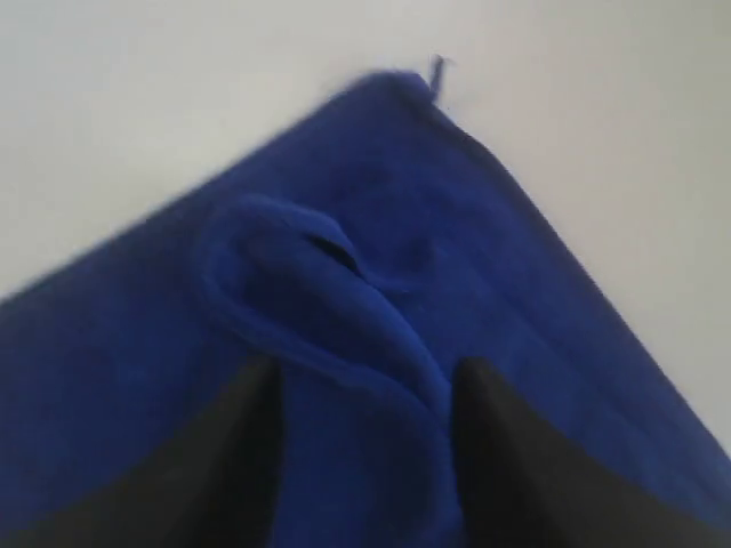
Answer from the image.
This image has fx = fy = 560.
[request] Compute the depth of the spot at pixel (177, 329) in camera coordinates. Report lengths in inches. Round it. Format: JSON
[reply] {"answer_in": 9}
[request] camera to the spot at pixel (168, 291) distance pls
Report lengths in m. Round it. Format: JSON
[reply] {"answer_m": 0.22}
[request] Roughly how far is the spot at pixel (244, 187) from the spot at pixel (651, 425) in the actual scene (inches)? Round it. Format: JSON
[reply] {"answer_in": 7}
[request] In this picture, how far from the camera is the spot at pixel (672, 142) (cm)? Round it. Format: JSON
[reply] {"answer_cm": 24}
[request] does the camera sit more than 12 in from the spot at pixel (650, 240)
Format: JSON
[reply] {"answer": false}
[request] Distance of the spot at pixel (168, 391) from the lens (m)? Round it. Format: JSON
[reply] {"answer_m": 0.22}
